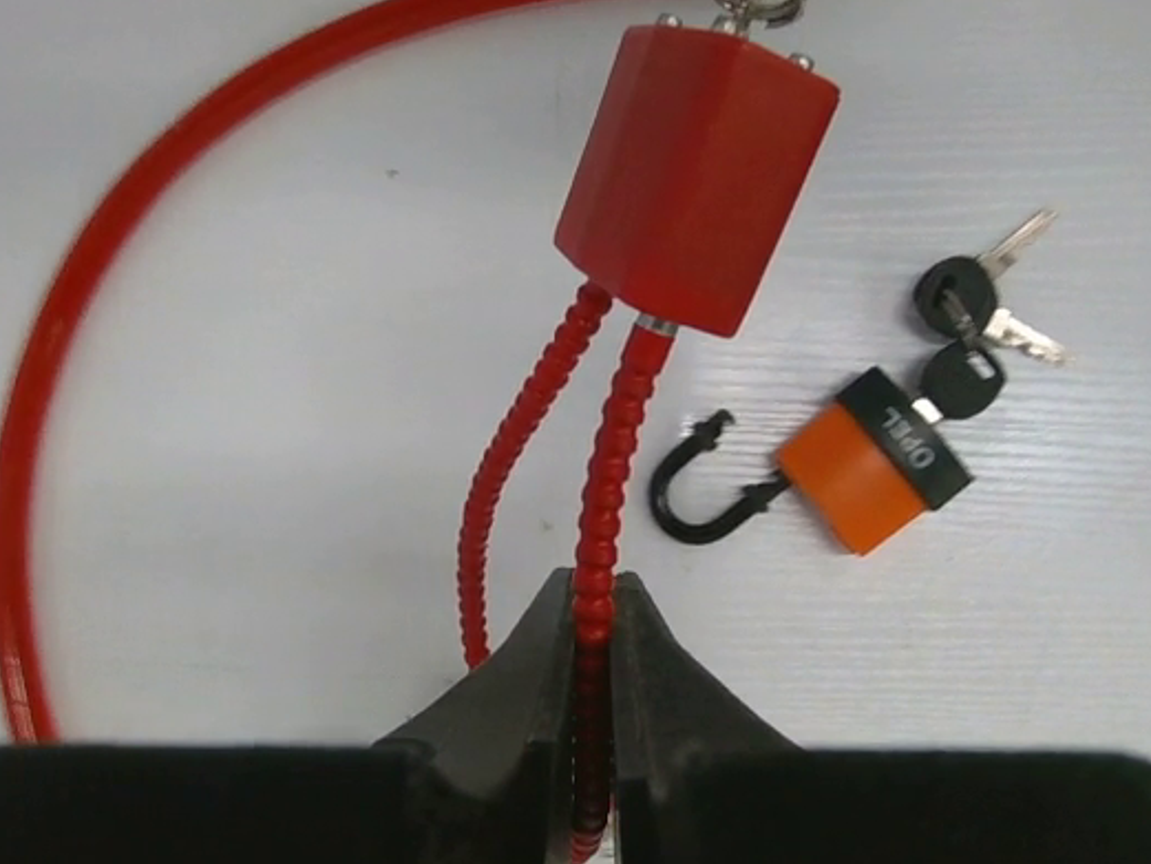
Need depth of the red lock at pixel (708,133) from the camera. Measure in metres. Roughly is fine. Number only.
0.09
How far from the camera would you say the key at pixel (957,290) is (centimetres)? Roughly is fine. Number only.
26
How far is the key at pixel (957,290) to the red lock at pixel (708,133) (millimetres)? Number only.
198
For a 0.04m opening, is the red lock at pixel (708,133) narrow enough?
yes
